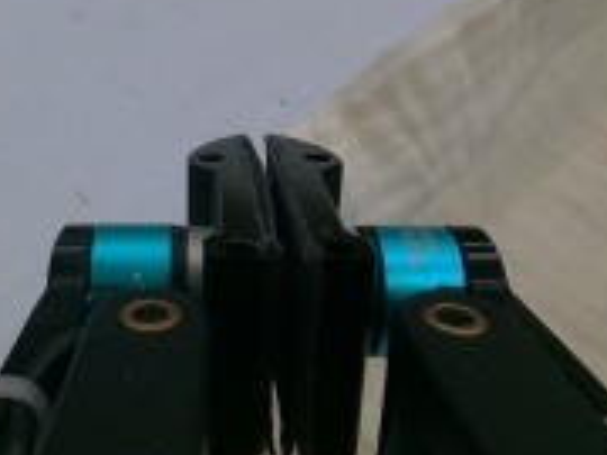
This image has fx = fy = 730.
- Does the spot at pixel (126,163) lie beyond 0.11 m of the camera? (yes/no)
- yes
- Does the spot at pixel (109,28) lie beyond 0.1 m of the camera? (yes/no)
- yes
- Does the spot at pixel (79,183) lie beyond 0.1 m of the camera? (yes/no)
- yes
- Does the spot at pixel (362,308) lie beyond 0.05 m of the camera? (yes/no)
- yes
